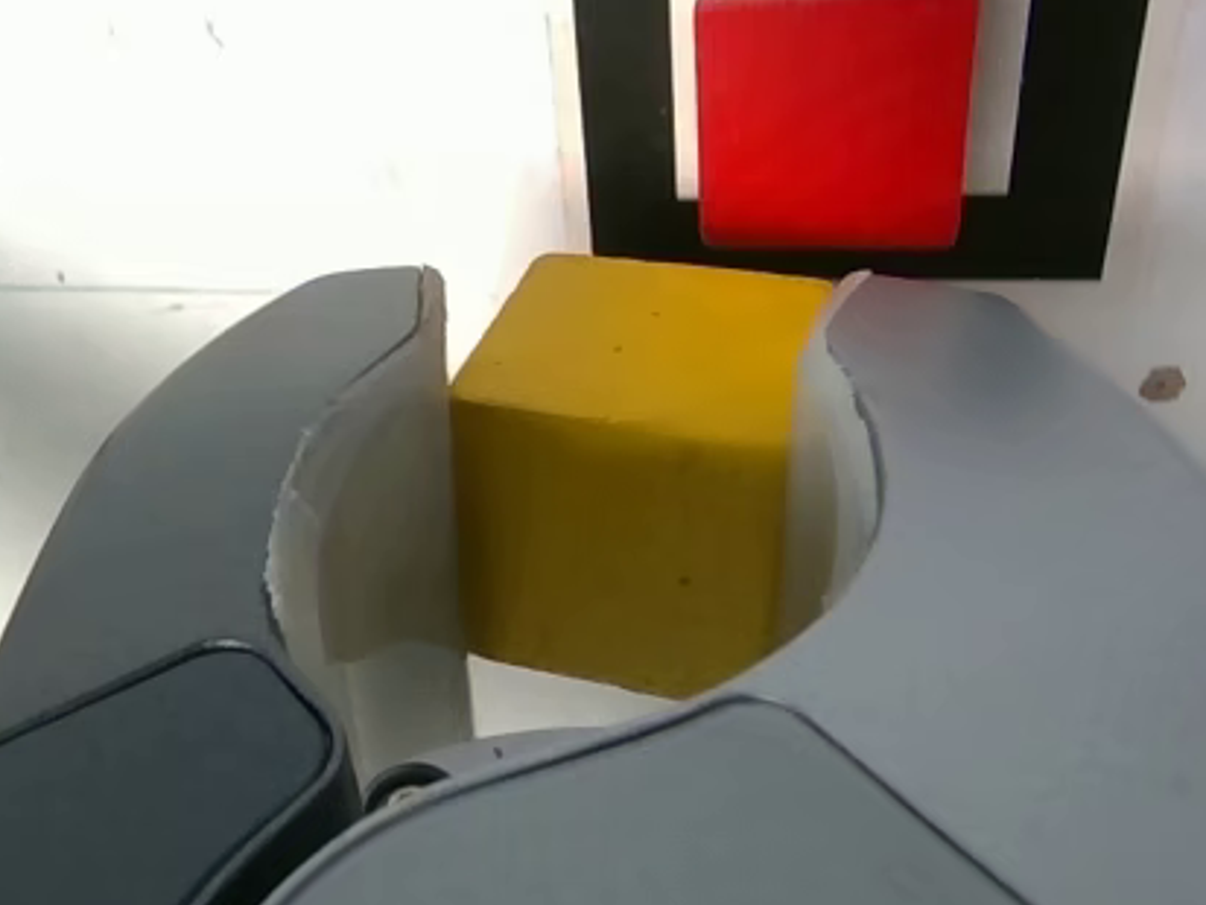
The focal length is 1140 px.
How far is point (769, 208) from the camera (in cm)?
19.2
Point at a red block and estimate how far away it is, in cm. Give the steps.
Location: (839, 48)
Endpoints: (699, 91), (968, 91)
Apparent size = 968 - 699 = 269 px
True size ≈ 4.0 cm
Depth = focal length * true size / apparent size = 1140 * 4.0 / 269 = 17.0 cm
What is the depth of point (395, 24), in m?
0.23
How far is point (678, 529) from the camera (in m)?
0.12
